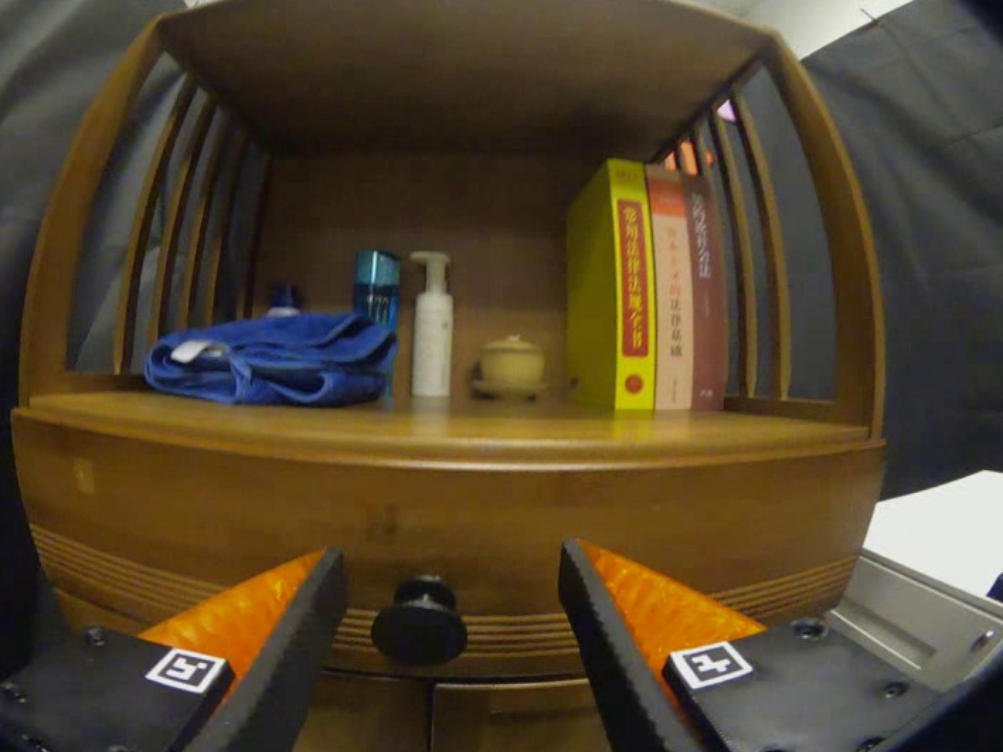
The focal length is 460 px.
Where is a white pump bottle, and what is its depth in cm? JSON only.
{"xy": [432, 327], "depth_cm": 53.3}
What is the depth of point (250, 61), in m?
0.342
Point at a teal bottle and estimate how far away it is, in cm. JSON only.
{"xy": [376, 285], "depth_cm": 51.9}
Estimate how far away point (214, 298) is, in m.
0.484
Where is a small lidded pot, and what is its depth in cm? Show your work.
Position in the image: (512, 366)
Opposite edges: (475, 367), (546, 367)
Apparent size = 546 − 475 = 71 px
True size ≈ 7.9 cm
Depth = focal length × true size ÷ apparent size = 460 × 7.9 ÷ 71 = 51.2 cm
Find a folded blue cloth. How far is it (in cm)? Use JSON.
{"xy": [272, 359], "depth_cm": 30.9}
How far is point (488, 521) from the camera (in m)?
0.200
